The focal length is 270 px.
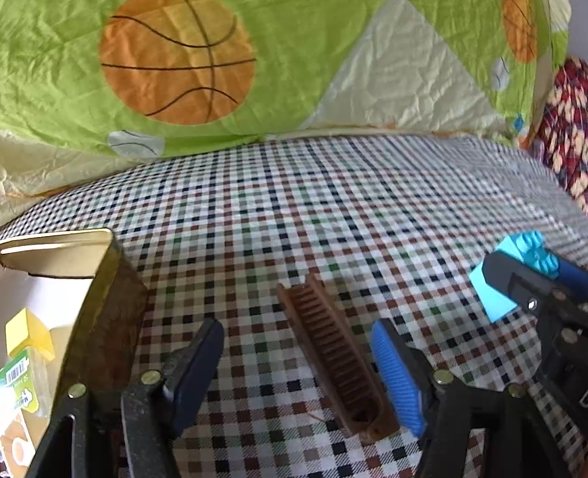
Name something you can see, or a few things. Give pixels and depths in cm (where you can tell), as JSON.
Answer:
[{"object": "brown comb", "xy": [336, 359], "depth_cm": 11.9}, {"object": "brick", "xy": [495, 300], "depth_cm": 10.9}, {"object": "open gold tin", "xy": [100, 287], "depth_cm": 10.8}, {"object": "yellow block", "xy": [29, 336]}]

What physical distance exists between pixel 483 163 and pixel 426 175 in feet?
0.433

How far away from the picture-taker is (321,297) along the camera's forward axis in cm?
14.6

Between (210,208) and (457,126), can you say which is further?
(457,126)

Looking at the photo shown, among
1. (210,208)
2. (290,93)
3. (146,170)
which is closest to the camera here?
(210,208)

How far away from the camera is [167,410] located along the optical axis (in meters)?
0.058

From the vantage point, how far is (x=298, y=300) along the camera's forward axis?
0.146m

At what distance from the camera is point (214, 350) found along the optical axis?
0.296ft

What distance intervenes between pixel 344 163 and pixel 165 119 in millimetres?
196

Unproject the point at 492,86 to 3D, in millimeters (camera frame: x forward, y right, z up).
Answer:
(312, 333, 265)

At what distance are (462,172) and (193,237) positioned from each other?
309 millimetres

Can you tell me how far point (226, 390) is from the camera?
0.388 feet

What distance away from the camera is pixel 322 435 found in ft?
0.334

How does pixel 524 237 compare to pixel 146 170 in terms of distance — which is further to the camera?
pixel 146 170

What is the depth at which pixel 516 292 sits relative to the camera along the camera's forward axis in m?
0.088

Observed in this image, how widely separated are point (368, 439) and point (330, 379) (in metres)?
0.036

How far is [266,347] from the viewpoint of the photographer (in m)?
0.138

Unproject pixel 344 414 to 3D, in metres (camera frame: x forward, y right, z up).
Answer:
(0.100, 0.022, -0.076)
